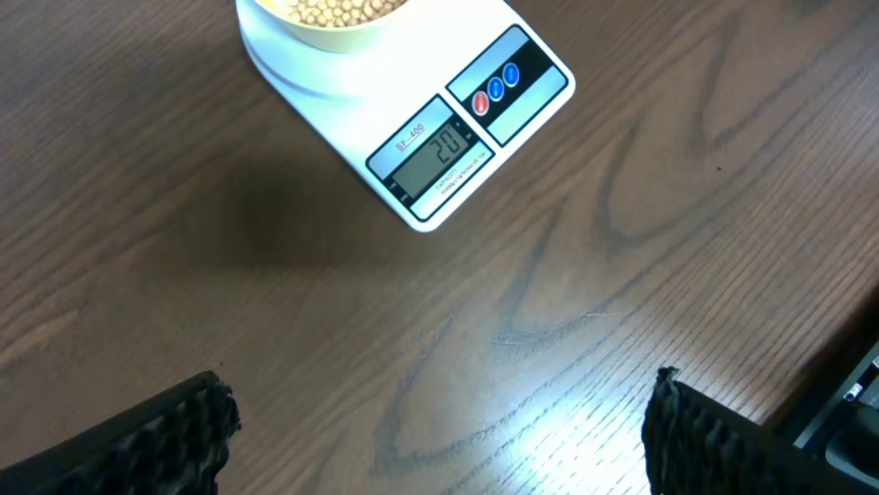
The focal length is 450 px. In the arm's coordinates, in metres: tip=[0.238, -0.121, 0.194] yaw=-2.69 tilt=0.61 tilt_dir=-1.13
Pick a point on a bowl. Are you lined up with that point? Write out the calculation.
Bowl: at (352, 39)
Where the gripper would land if lowered vertically: (437, 345)
Offset right in the picture ≈ -0.049 m
Offset up in the picture ≈ 0.169 m
Picture right, in the arm's axes = (cos(yaw), sin(yaw)) = (cos(-2.69), sin(-2.69)) = (-0.900, -0.436)
Picture up, in the arm's axes = (-sin(yaw), cos(yaw)) = (0.436, -0.900)
Move = offset right · picture right + offset up · picture up = -0.049 · (-0.900, -0.436) + 0.169 · (0.436, -0.900) = (0.118, -0.131) m
Target = tip + move = (0.238, -0.121) + (0.118, -0.131) = (0.356, -0.252) m
Distance to move = √(0.118² + (-0.131)²) = 0.176 m
Lined up (within 0.02 m)? 0.176 ≥ 0.02, so no
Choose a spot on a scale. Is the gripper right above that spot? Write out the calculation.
Scale: at (426, 105)
Where the gripper would land if lowered vertically: (437, 345)
Offset right in the picture ≈ -0.009 m
Offset up in the picture ≈ 0.155 m
Picture right, in the arm's axes = (cos(yaw), sin(yaw)) = (cos(-2.69), sin(-2.69)) = (-0.900, -0.436)
Picture up, in the arm's axes = (-sin(yaw), cos(yaw)) = (0.436, -0.900)
Move = offset right · picture right + offset up · picture up = -0.009 · (-0.900, -0.436) + 0.155 · (0.436, -0.900) = (0.076, -0.136) m
Target = tip + move = (0.238, -0.121) + (0.076, -0.136) = (0.314, -0.257) m
Distance to move = √(0.076² + (-0.136)²) = 0.156 m
Lined up (within 0.02 m)? 0.156 ≥ 0.02, so no
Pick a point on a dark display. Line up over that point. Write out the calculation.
Dark display: at (437, 156)
Where the gripper would land if lowered vertically: (437, 345)
Offset right in the picture ≈ -0.002 m
Offset up in the picture ≈ 0.122 m
Picture right, in the arm's axes = (cos(yaw), sin(yaw)) = (cos(-2.69), sin(-2.69)) = (-0.900, -0.436)
Picture up, in the arm's axes = (-sin(yaw), cos(yaw)) = (0.436, -0.900)
Move = offset right · picture right + offset up · picture up = -0.002 · (-0.900, -0.436) + 0.122 · (0.436, -0.900) = (0.055, -0.109) m
Target = tip + move = (0.238, -0.121) + (0.055, -0.109) = (0.293, -0.230) m
Distance to move = √(0.055² + (-0.109)²) = 0.122 m
Lined up before the move (within 0.02 m)? 0.122 ≥ 0.02, so no
